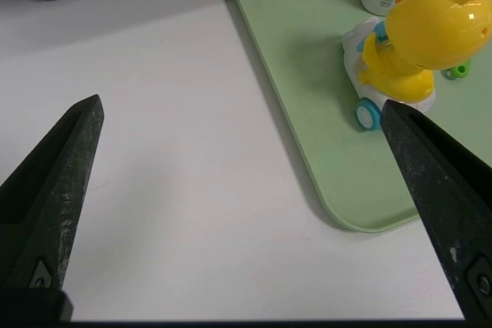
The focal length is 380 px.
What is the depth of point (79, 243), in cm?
25.9
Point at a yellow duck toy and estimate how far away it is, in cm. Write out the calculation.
Position in the image: (441, 20)
Edges: (389, 12), (460, 63)
Size in the image = sqrt((460 - 389)^2 + (63 - 12)^2) = 87 px
Physical size ≈ 5.0 cm
Depth = focal length * physical size / size in the image = 380 * 5.0 / 87 = 21.8 cm
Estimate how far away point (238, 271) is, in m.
0.256
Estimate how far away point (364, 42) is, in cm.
26.9
